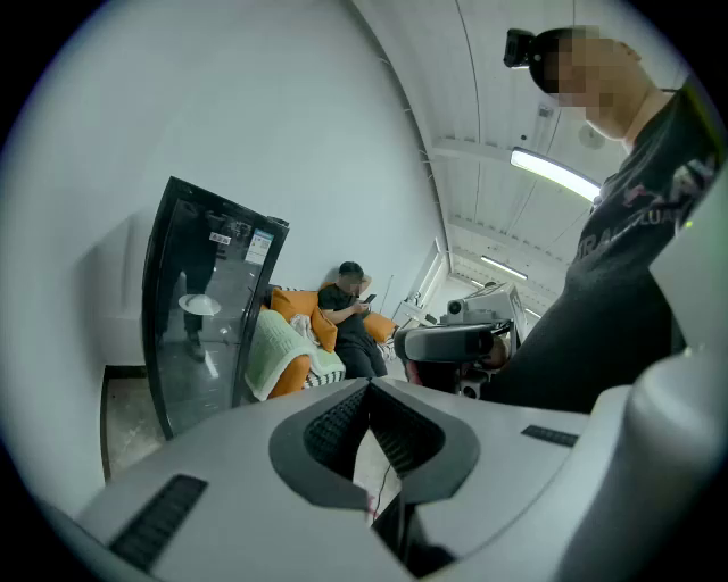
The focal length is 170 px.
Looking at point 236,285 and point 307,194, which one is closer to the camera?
point 236,285

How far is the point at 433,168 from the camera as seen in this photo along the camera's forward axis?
2043 mm

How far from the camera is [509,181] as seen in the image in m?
1.62

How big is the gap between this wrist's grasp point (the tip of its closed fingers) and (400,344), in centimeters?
4.3

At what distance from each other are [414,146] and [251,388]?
2.79m

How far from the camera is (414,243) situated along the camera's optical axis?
9.281ft

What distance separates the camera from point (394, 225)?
2.09 m

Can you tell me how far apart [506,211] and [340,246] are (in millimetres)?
2798

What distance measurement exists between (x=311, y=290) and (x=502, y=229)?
3.61 meters

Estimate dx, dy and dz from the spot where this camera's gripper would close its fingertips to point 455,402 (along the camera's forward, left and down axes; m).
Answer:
(-0.039, -0.037, 0.002)

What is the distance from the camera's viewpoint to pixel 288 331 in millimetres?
802

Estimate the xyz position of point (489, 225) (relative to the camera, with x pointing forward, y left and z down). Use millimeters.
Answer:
(2882, -2484, -1354)

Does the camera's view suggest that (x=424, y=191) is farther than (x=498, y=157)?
Yes

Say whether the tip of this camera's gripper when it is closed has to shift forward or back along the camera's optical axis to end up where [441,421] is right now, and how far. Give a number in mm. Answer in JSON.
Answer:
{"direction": "back", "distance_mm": 51}

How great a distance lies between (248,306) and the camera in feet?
1.72

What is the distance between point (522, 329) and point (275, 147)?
1.26m

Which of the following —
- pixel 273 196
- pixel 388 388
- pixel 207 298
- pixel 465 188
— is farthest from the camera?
pixel 465 188

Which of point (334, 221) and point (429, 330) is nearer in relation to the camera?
point (429, 330)

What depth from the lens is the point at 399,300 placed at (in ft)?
11.04

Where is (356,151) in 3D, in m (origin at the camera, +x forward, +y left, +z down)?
(1.178, 0.078, -1.167)

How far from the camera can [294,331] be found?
830mm

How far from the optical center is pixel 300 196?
1.01m

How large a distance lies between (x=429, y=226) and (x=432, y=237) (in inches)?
17.50

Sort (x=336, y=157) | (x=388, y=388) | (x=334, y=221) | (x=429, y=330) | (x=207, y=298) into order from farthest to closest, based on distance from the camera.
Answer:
(x=334, y=221) → (x=336, y=157) → (x=207, y=298) → (x=429, y=330) → (x=388, y=388)

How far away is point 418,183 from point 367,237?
1.23 meters

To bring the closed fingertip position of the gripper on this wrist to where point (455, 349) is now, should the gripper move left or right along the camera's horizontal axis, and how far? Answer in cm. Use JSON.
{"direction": "right", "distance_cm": 6.9}

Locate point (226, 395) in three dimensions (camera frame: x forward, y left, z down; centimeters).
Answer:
(55.9, 60.8, 44.9)
